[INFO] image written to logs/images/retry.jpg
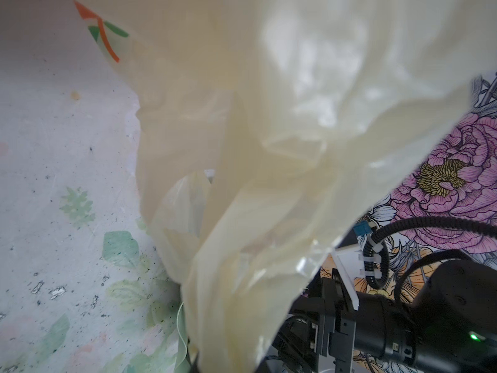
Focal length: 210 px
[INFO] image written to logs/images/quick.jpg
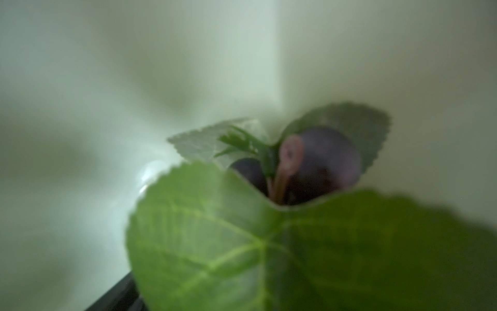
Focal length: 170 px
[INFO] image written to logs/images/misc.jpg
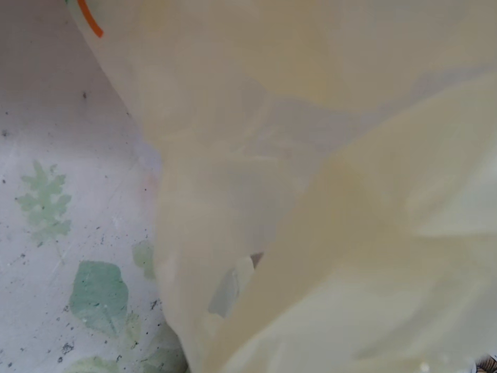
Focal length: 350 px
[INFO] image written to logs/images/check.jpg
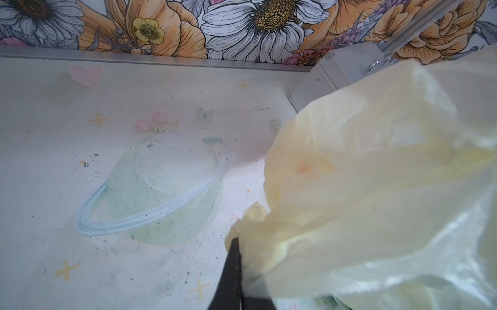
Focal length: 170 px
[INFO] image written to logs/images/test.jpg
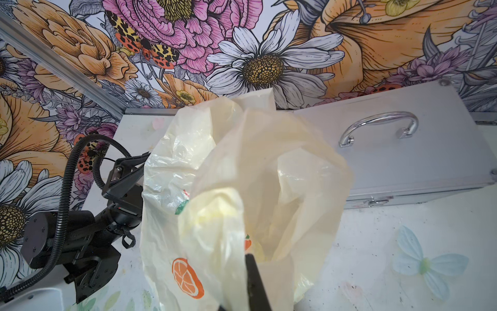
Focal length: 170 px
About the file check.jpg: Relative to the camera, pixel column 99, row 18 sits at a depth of 32 cm.
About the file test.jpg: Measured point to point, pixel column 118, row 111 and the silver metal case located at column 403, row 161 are 92 cm apart.
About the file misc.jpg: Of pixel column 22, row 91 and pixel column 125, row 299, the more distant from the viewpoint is pixel column 125, row 299.
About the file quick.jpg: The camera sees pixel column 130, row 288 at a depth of 7 cm.
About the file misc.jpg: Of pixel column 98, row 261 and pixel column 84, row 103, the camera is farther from pixel column 98, row 261.
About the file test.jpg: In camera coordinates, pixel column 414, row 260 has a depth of 33 cm.
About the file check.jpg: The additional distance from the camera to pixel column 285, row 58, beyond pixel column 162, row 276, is 31 cm.
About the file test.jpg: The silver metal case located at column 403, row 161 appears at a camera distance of 25 cm.
